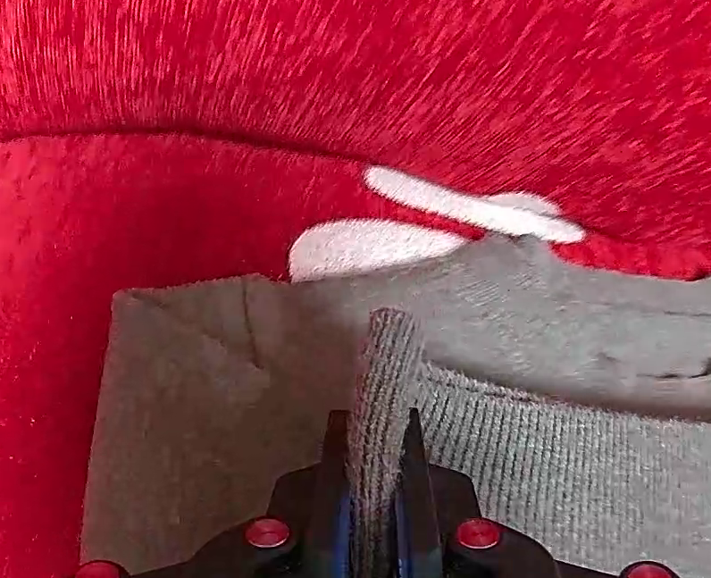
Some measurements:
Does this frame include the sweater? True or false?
True
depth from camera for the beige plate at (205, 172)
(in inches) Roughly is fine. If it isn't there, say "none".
none
